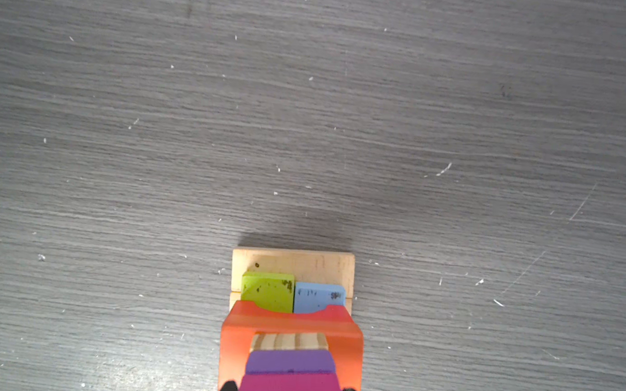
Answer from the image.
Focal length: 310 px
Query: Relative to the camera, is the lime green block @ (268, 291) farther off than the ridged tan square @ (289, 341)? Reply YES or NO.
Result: YES.
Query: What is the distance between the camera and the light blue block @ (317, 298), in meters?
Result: 0.164
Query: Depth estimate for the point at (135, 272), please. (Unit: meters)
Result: 0.189
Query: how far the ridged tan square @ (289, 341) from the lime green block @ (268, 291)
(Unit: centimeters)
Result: 5.8
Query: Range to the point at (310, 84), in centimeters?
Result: 20.1
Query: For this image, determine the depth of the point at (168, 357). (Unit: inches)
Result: 7.4
